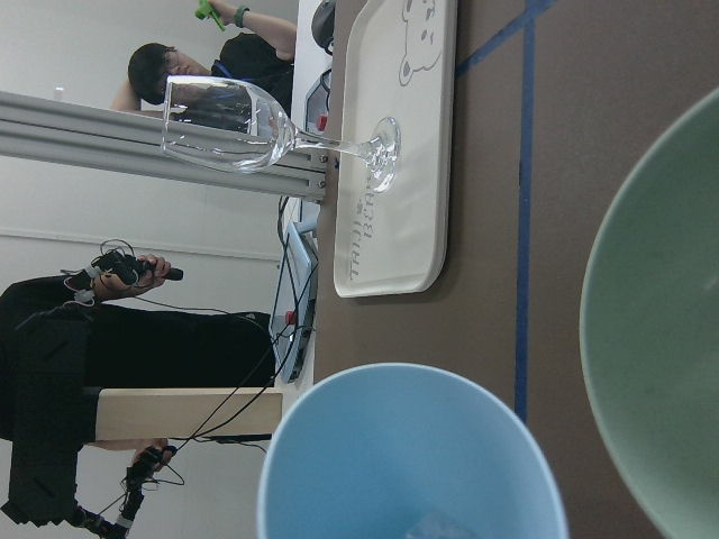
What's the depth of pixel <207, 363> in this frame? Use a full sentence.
Along the camera's viewing axis, pixel <207, 363> is 154.3 centimetres out.
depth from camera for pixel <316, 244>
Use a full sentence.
The distance between the lens and pixel <316, 244> is 106.4 centimetres.
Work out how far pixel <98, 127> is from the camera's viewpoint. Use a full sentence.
In this image, the depth of pixel <98, 127> is roughly 56.4 centimetres.
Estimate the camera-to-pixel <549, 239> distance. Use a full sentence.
In camera coordinates, pixel <549, 239> has a depth of 27.7 centimetres.
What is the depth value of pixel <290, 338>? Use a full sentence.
Pixel <290, 338> lies at roughly 106.0 centimetres from the camera.
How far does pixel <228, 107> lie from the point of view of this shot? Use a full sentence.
The distance between the lens and pixel <228, 107> is 41.9 centimetres.
